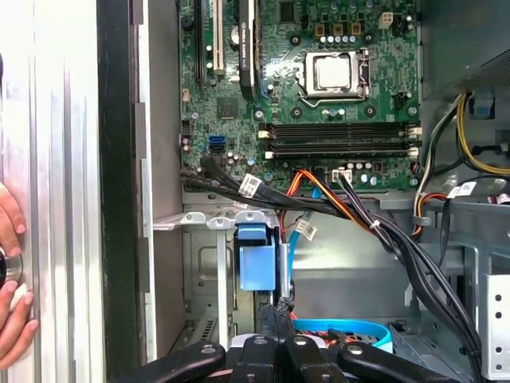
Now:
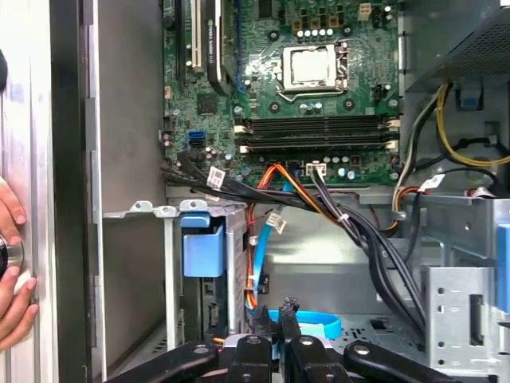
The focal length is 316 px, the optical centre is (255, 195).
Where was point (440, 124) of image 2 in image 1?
[461, 131]
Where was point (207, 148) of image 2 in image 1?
[229, 153]
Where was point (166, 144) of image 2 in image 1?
[186, 148]
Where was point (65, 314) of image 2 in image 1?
[115, 335]
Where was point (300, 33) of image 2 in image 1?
[322, 39]
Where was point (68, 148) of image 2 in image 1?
[117, 156]
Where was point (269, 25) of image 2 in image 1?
[291, 30]
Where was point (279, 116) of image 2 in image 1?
[301, 121]
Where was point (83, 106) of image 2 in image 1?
[133, 111]
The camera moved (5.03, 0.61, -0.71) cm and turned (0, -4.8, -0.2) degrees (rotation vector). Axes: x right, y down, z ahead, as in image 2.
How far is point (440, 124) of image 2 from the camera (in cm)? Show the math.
Match in image 1: (461, 131)
Lens distortion: small
Without the rotation = (461, 131) rotated by (0, 4.8, 0.2) degrees = (501, 128)
Disparity in x = 501 - 440 = 61 px
Pixels from centre = 501 - 255 = 246 px
Depth = (focal length · move right - pixels from centre · move ahead) / disparity = (316 · 5.03 - 246 · (-0.71)) / 61 = (1589.48 - (-174.66)) / 61 = 1764.14 / 61 = 28.9 cm
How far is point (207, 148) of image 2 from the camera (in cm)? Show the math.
Match in image 1: (229, 153)
Lens distortion: small
Without the rotation = (229, 153) rotated by (0, 4.8, 0.2) degrees = (256, 153)
Disparity in x = 256 - 207 = 49 px
Pixels from centre = 256 - 255 = 1 px
Depth = (focal length · move right - pixels from centre · move ahead) / disparity = (316 · 5.03 - 1 · (-0.71)) / 49 = (1589.48 - (-0.71)) / 49 = 1590.19 / 49 = 32.5 cm
